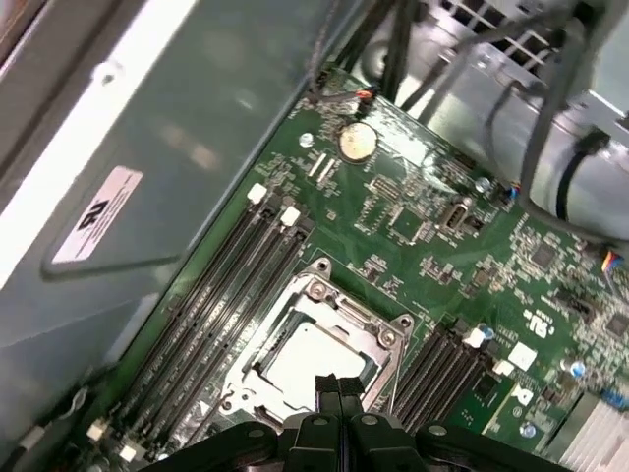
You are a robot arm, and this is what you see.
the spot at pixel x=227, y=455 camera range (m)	0.088
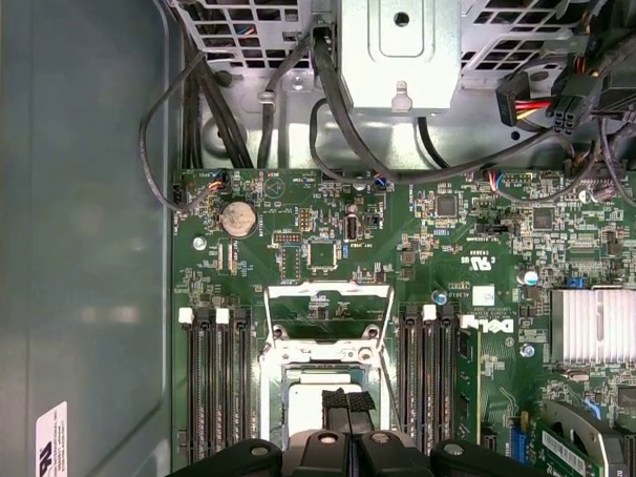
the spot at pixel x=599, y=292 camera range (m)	0.239
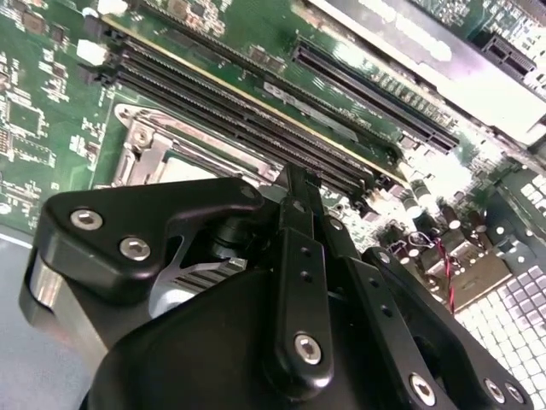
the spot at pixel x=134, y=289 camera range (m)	0.068
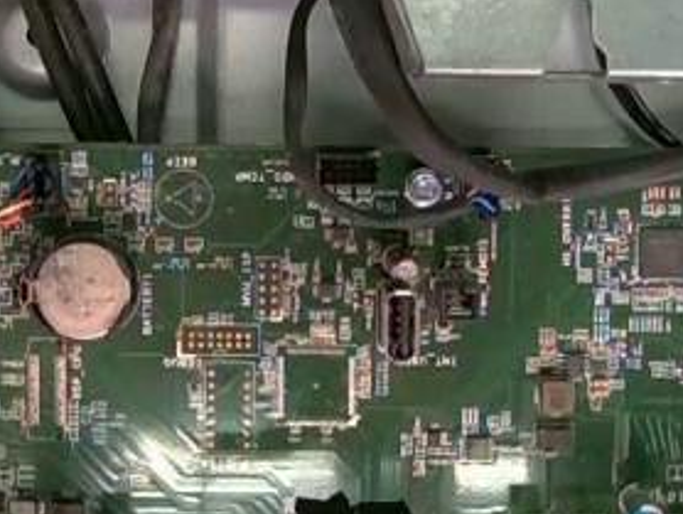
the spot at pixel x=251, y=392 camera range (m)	0.210
